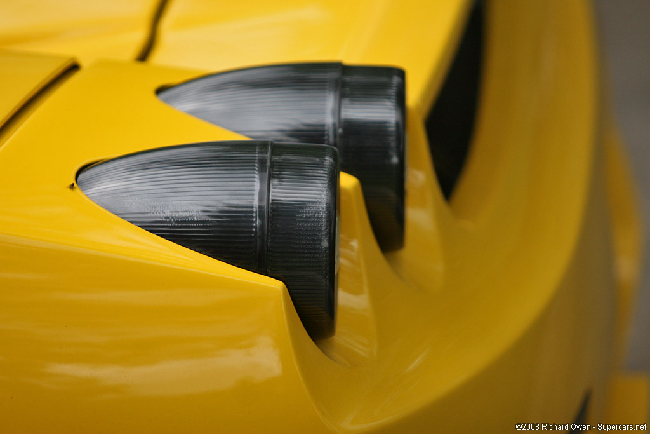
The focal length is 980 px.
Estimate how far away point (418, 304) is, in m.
0.804
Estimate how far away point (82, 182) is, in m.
0.671
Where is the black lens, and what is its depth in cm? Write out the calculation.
Location: (237, 211)
Endpoints: (91, 166), (334, 246)
Span in the image = √((334 - 91)² + (246 - 166)²) = 256 px
Physical span ≈ 17.0 cm
Distance from the camera = focal length · physical span / span in the image = 980 · 17.0 / 256 = 65.1 cm
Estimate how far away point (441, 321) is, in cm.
80.2
